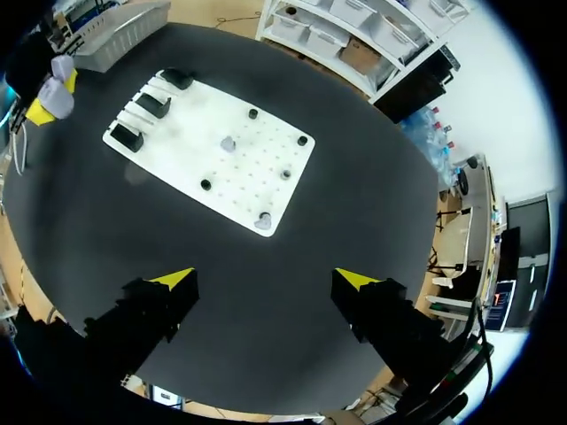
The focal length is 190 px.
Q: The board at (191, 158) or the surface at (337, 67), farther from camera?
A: the surface at (337, 67)
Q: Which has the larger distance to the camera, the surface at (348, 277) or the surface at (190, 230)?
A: the surface at (190, 230)
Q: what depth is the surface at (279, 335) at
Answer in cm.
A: around 21.7 cm
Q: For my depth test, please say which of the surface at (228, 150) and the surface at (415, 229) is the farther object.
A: the surface at (415, 229)
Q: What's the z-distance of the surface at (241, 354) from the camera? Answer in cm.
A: around 20.0 cm
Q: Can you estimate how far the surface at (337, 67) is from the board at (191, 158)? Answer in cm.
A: around 158.8 cm
